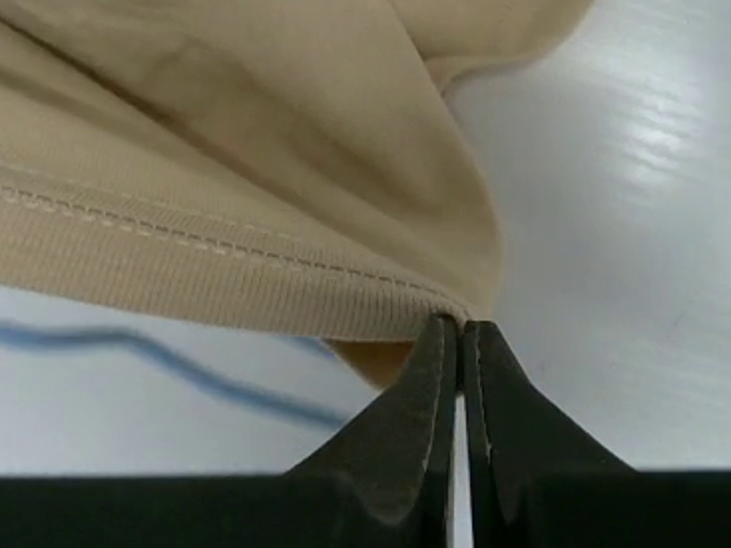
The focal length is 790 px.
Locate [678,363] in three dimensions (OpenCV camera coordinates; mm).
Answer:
(87, 25, 210)

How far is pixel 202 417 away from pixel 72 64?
10.9cm

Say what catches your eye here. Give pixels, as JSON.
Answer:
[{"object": "hanger", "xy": [66, 341]}]

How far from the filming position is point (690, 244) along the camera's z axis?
0.672 ft

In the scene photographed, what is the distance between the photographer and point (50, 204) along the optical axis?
0.146 m

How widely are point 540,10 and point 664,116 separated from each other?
0.045 metres

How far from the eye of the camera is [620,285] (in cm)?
21.1

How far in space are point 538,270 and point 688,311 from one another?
0.140ft

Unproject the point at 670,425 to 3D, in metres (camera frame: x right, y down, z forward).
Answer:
(0.085, 0.043, 0.213)

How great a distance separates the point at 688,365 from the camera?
20.9 centimetres

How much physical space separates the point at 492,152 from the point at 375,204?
4.0 centimetres

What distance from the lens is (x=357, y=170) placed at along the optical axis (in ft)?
0.646

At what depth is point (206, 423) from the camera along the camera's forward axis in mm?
249

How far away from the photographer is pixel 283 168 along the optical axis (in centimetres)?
19.9

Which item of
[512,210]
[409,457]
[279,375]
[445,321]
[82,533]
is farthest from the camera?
[279,375]

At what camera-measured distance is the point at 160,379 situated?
251mm

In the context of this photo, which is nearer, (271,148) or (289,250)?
(289,250)

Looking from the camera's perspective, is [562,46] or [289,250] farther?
[562,46]
